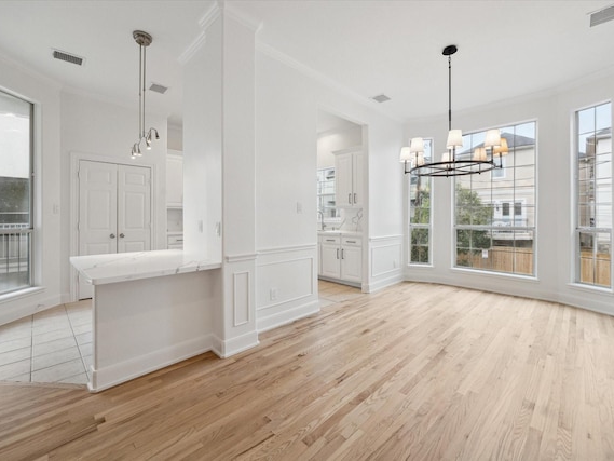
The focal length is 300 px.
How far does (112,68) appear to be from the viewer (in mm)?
3685

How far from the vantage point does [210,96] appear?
9.43 feet

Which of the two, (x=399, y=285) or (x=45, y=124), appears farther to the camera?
(x=399, y=285)

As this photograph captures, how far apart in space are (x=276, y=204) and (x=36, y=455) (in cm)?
264

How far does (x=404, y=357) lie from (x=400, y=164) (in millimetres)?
4055

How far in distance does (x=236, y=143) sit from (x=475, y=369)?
2879mm

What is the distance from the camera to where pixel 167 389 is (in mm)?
2205

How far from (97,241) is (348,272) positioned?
4061mm

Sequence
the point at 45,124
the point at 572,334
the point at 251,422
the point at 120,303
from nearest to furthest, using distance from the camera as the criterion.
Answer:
the point at 251,422 → the point at 120,303 → the point at 572,334 → the point at 45,124

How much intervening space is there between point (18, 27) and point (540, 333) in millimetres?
6231

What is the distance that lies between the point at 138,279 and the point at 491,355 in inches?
123

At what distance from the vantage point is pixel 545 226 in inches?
176

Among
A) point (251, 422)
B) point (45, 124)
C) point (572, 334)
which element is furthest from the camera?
point (45, 124)

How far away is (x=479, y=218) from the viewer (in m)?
5.14

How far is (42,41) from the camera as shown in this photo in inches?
123

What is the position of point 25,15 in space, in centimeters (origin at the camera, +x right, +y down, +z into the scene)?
(-261, -199, 273)

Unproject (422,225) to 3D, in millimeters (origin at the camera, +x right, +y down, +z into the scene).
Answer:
(2225, -104, 5692)

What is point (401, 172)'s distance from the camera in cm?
575

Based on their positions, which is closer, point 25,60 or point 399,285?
point 25,60

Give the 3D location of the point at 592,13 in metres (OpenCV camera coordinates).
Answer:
(2.69, -2.04, 2.78)

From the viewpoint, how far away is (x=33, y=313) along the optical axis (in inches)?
152

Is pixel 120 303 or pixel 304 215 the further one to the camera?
pixel 304 215

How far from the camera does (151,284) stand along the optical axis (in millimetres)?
2470
